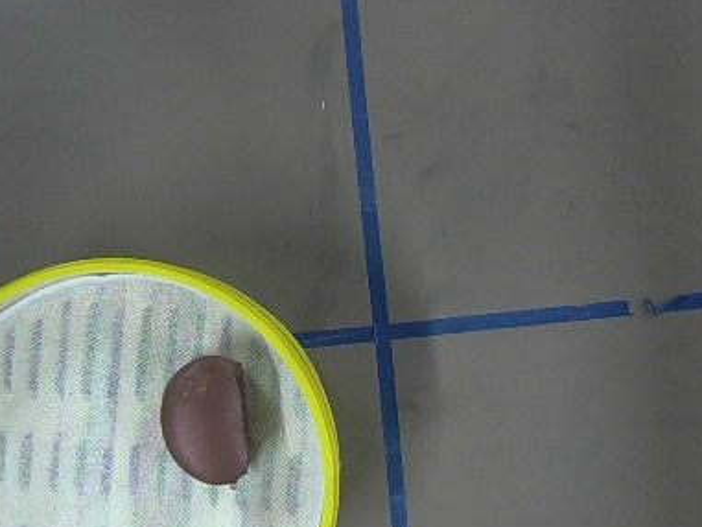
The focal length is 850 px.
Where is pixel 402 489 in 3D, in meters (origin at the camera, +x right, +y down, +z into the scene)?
(0.032, 0.141, 0.523)

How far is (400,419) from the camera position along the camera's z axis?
1.723 ft

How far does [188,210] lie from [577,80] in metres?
0.25

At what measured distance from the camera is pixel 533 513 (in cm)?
52.3

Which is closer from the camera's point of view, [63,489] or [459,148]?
[63,489]

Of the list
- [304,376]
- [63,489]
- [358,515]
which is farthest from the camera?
[358,515]

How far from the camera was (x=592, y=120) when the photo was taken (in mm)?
535

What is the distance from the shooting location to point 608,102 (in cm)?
53.6

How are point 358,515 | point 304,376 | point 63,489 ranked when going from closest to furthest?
1. point 304,376
2. point 63,489
3. point 358,515

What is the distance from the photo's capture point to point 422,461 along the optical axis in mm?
524

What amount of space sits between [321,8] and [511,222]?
17.6 centimetres

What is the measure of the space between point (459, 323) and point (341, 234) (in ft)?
0.30

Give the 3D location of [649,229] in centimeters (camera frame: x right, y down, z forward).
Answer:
(18.5, -2.1, 53.2)

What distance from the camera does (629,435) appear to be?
1.726ft

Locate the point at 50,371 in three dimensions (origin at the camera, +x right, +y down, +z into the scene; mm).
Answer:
(-156, 56, 440)

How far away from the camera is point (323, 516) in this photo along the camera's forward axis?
1.319 feet

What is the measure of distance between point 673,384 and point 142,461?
32.4cm

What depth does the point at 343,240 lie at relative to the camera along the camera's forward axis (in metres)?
0.53

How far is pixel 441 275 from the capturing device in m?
0.53

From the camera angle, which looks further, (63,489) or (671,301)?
(671,301)

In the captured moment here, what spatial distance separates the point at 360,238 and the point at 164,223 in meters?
0.12

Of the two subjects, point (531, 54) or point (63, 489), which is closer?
point (63, 489)

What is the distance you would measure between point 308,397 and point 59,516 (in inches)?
6.02
